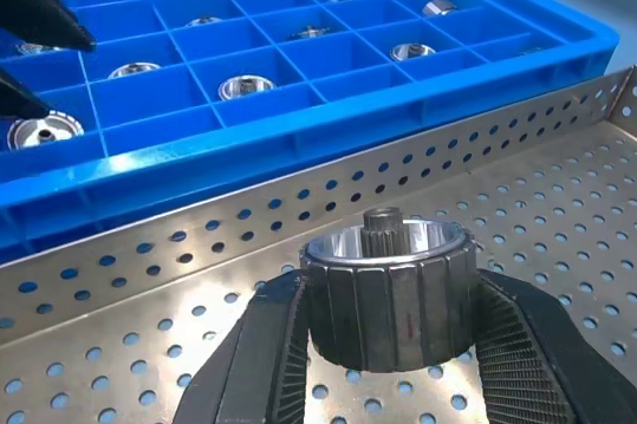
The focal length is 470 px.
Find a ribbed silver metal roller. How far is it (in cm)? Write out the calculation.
Position in the image: (390, 294)
Opposite edges: (381, 209), (404, 371)
Size in the image = √((404 − 381)² + (371 − 209)²) = 164 px
Actual size ≈ 3.1 cm
Distance from the camera = focal length × actual size ÷ size in the image = 470 × 3.1 ÷ 164 = 8.9 cm
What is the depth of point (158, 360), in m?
0.207
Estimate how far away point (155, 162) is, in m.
0.202
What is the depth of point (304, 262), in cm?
9.2
